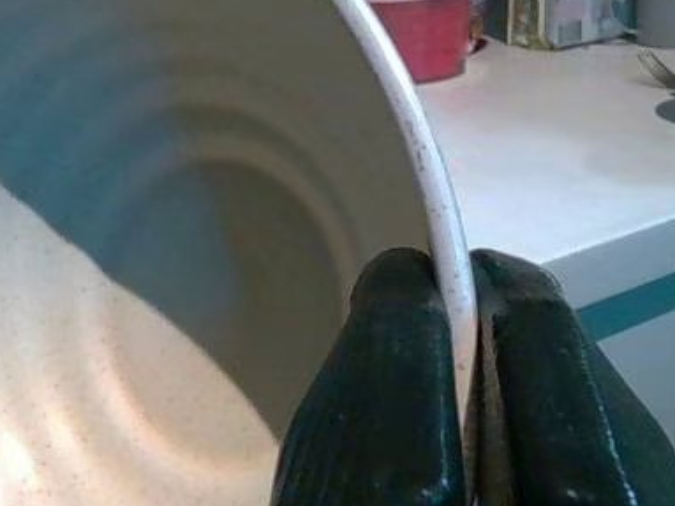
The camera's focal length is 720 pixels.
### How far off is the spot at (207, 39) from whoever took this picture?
13.3 centimetres

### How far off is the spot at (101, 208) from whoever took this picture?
16.5 centimetres

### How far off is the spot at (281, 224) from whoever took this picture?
14.4 centimetres

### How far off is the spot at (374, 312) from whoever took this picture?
7.3 centimetres

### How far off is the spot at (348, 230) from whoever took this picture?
12.9 centimetres

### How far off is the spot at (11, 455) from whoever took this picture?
16.4 centimetres

